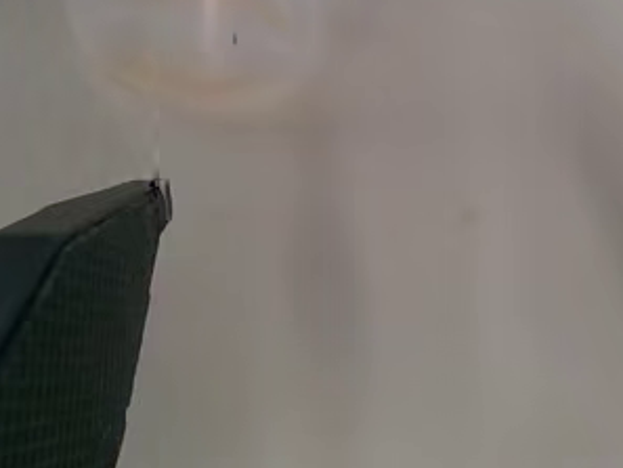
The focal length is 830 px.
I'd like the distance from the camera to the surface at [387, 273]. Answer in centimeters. 24.4
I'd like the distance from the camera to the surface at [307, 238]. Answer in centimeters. 24.8
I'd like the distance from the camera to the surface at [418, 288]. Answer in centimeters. 24.2
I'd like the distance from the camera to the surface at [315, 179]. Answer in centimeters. 26.5
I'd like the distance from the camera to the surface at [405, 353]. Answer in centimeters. 22.6
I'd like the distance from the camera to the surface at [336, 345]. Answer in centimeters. 22.4
